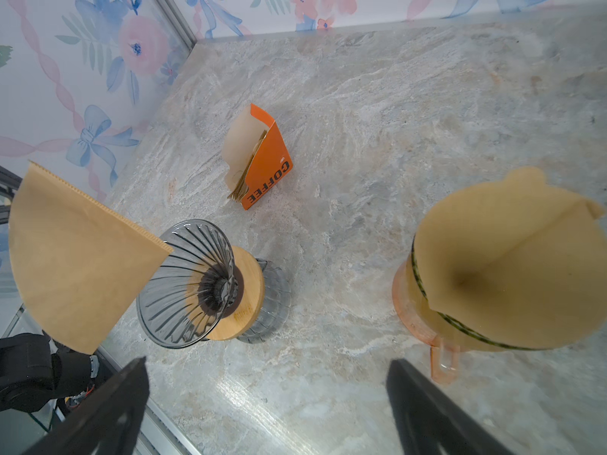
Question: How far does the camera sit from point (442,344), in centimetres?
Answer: 24.2

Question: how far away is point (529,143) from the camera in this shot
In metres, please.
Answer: 0.362

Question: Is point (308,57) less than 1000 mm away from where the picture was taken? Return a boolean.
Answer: true

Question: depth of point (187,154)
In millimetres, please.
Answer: 540

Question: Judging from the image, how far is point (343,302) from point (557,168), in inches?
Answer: 11.4

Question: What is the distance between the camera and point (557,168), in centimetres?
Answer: 34.3

